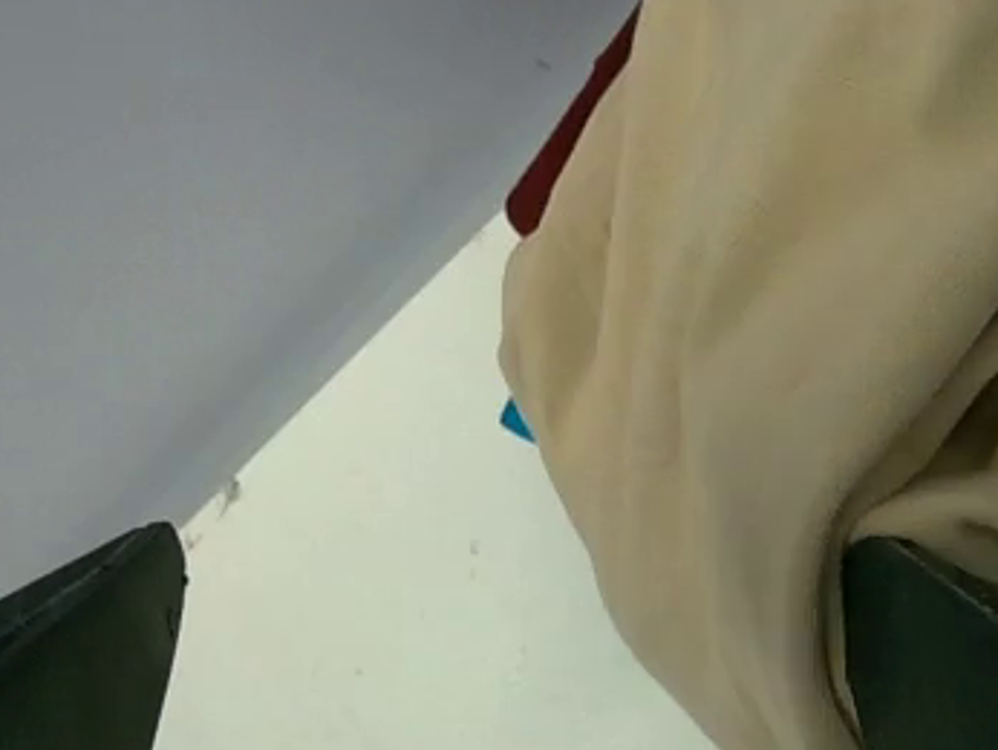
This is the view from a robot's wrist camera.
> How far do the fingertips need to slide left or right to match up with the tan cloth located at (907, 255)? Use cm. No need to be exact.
right: 5 cm
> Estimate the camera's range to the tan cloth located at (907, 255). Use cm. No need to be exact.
~14 cm
